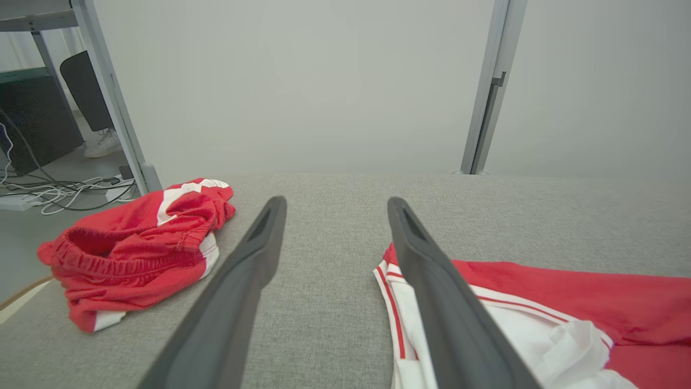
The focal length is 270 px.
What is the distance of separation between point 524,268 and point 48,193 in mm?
1878

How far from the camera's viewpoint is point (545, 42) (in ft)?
1.914

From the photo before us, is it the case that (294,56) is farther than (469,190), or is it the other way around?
(294,56)

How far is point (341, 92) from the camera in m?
0.683

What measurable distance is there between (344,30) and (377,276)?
1.925 feet

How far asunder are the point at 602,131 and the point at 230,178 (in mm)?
907

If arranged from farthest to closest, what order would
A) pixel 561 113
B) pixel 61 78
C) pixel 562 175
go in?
pixel 61 78 > pixel 562 175 > pixel 561 113

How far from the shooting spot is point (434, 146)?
0.726 meters

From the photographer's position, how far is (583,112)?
0.644 m

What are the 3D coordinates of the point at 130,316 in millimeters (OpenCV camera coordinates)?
(-184, 111, 219)

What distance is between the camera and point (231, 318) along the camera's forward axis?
0.061m

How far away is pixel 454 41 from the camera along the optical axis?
0.602m

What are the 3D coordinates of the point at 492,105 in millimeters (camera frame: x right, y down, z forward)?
(378, -211, 670)

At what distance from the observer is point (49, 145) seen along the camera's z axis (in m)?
1.466

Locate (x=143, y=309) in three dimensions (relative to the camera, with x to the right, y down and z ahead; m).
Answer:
(-0.176, 0.107, 0.224)

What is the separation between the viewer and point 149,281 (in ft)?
0.759

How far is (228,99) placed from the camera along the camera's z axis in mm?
724

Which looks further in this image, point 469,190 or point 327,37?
point 327,37

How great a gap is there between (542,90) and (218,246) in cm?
77.5

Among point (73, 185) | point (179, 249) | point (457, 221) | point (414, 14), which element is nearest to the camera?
point (179, 249)

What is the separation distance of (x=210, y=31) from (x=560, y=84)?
86.9cm

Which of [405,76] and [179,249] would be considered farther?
[405,76]

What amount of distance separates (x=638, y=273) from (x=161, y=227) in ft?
1.528
